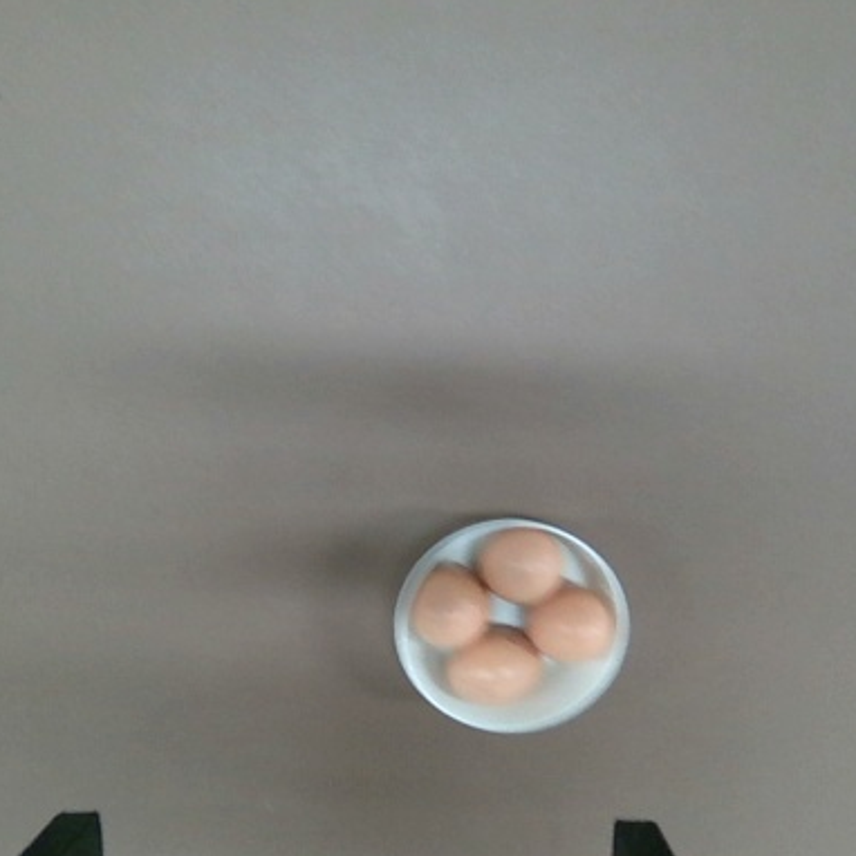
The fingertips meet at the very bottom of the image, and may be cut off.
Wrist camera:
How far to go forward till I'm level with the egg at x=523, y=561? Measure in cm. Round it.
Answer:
28
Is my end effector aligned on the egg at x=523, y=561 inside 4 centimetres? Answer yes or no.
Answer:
no
